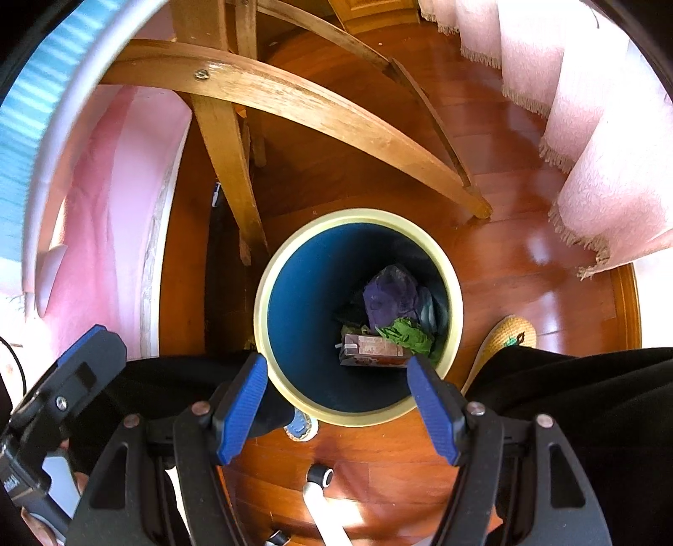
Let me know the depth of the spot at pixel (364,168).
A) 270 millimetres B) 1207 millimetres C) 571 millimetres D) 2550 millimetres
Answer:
C
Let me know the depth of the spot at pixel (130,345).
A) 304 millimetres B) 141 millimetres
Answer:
A
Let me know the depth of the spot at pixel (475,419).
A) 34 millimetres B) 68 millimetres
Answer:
B
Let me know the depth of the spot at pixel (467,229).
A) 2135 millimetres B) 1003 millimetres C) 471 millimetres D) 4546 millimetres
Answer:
C
